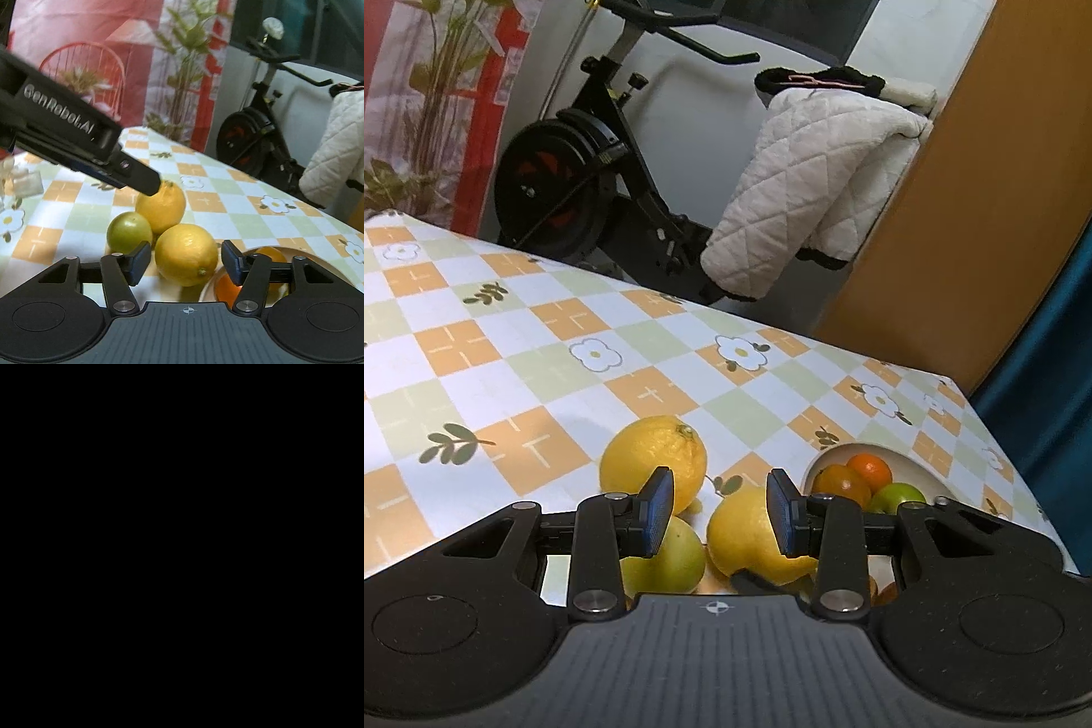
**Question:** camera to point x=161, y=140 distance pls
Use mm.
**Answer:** 548

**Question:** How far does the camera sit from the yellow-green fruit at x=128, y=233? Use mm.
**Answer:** 182

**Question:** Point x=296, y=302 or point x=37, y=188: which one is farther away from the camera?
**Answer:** point x=37, y=188

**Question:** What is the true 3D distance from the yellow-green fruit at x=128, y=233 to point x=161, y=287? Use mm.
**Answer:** 58

